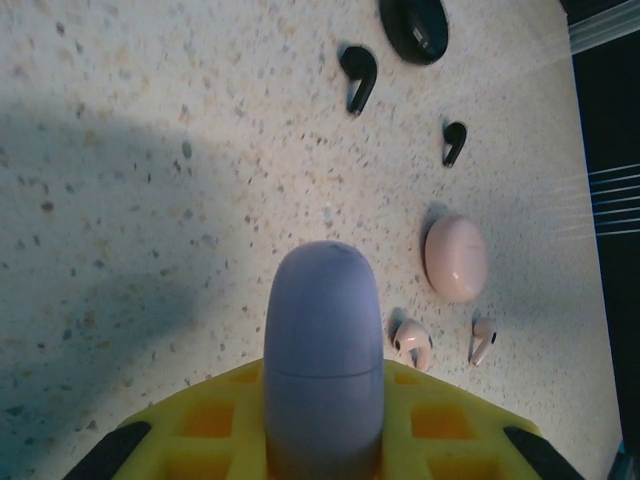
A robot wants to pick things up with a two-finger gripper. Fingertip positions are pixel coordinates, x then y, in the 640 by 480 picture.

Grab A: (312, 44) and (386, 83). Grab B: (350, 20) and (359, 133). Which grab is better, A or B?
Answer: A

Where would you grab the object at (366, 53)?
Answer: [[313, 65], [387, 84]]

